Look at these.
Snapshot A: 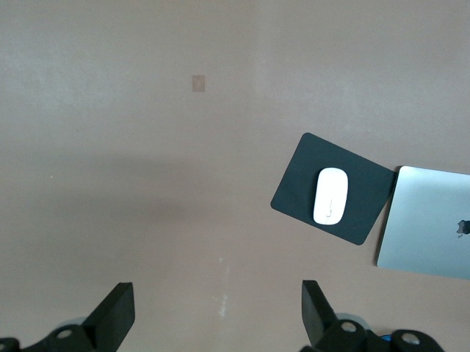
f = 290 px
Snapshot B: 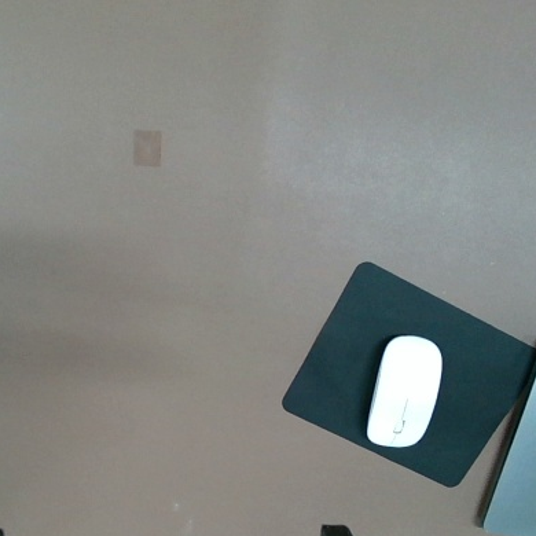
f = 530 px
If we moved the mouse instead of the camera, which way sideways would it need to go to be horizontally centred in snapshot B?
left
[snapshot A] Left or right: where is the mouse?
right
